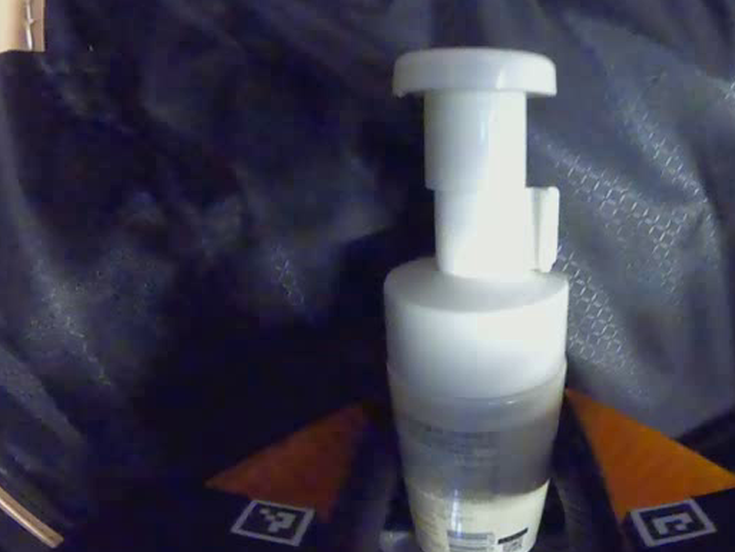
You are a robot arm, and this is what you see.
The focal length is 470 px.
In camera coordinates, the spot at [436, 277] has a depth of 3.8 in.
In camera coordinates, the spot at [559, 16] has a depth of 3.9 in.
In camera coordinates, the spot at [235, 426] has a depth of 5.5 in.
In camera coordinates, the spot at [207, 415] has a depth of 5.6 in.
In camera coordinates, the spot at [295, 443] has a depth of 4.3 in.
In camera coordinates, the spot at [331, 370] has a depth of 5.2 in.
